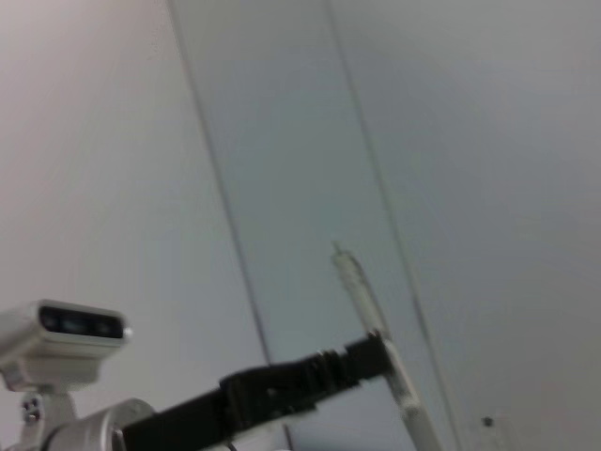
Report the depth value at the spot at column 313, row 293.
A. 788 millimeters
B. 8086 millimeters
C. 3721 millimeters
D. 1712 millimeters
A

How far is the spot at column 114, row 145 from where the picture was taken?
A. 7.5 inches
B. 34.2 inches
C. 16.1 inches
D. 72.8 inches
B

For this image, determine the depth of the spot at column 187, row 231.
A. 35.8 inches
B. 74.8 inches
A

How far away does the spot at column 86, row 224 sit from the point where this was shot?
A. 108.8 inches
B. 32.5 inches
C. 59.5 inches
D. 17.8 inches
B

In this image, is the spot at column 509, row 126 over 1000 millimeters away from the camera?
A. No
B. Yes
A

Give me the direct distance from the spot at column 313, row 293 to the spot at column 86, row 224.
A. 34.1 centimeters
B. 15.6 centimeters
A

